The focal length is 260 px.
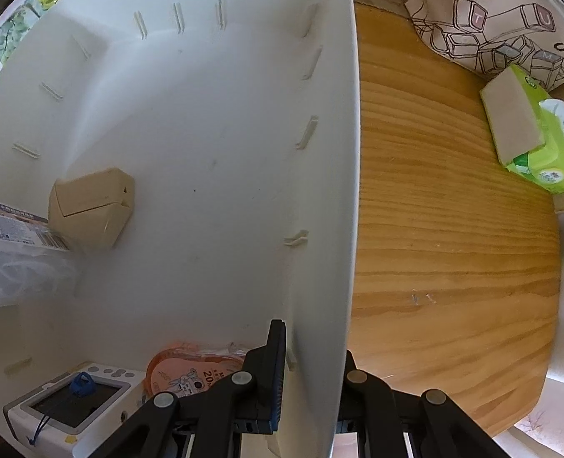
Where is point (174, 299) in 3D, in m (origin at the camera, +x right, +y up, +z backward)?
(-0.066, -0.042, -0.142)

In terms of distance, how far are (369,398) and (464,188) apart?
0.811 ft

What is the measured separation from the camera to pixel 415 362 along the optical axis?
0.181m

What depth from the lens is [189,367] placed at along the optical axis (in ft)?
0.392

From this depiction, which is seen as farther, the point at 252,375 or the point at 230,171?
the point at 230,171

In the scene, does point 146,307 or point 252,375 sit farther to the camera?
point 146,307

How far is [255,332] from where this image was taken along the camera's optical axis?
147mm

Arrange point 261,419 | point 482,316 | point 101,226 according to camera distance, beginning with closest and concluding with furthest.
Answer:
point 261,419
point 101,226
point 482,316

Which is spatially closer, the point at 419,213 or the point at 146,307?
the point at 146,307

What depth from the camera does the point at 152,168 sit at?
0.499ft

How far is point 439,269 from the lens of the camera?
0.200 meters

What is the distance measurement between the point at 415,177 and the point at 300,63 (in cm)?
14.1

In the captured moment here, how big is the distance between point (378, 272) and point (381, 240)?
0.026 metres

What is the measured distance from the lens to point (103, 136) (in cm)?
15.6

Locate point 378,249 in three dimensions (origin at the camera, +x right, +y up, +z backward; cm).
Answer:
(7.7, -1.5, -19.6)

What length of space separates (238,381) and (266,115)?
0.153 m

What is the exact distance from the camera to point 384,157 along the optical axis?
20.9cm

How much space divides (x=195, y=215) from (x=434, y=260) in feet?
0.650

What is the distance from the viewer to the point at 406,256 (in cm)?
19.7

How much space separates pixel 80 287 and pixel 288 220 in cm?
15.8

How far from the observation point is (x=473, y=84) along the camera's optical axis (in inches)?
10.35

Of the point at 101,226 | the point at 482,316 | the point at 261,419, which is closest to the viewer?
the point at 261,419

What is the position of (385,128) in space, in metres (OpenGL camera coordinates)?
(0.095, 0.097, -0.215)
